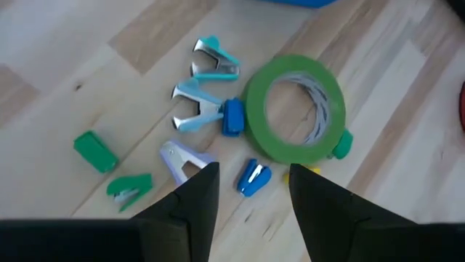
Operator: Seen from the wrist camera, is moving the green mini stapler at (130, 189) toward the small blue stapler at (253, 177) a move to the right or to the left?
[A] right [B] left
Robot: A
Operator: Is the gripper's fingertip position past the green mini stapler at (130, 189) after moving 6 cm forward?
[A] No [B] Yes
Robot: A
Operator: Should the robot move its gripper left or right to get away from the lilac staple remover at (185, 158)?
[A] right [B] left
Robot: A
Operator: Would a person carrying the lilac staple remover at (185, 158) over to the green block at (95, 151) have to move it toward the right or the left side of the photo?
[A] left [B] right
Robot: A
